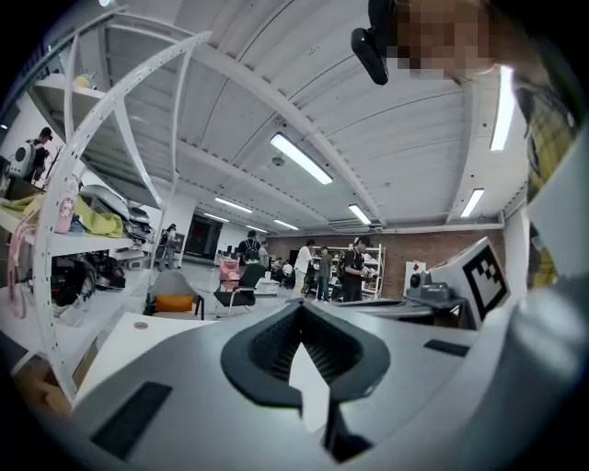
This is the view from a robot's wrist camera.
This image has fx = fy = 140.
Camera distance of the spot at pixel (225,143) (feet)? A rough figure will do. Leave out the unit.
7
How far is the spot at pixel (174,204) away from the spot at pixel (199,157) (feet)? A rough figure will do. Leave out the unit.
11
Of the two, the spot at pixel (321,165) and the spot at pixel (395,243), which one is farther back?
spot at pixel (395,243)
How far away from the viewer does the spot at pixel (199,157) sit (feet)? A rough figure will do. Leave out the unit.
8
